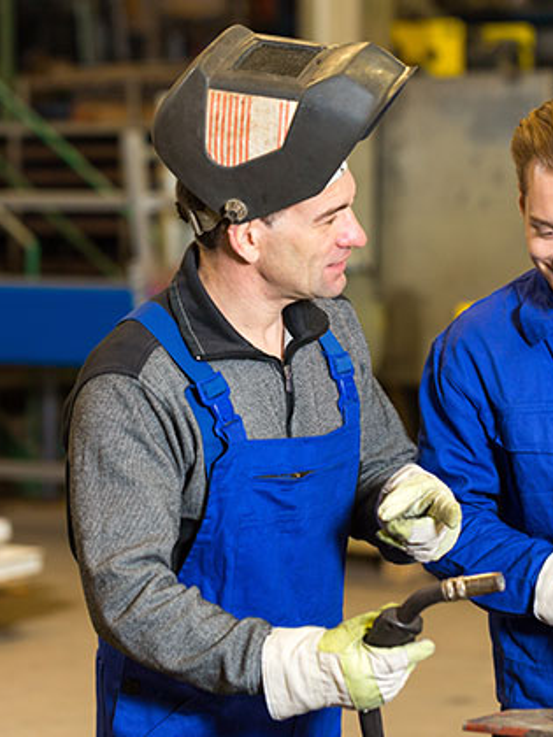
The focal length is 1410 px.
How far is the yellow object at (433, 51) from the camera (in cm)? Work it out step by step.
Edges: (391, 46), (466, 46)
Real span ≈ 35.4 cm
Span in the image = 466 - 391 = 75 px
Depth = focal length × real span / span in the image = 1410 × 35.4 / 75 = 665.5 cm
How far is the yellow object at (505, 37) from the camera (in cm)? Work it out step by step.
Edges: (478, 37), (536, 37)
Real span ≈ 30.9 cm
Span in the image = 536 - 478 = 58 px
Depth = focal length × real span / span in the image = 1410 × 30.9 / 58 = 751.2 cm
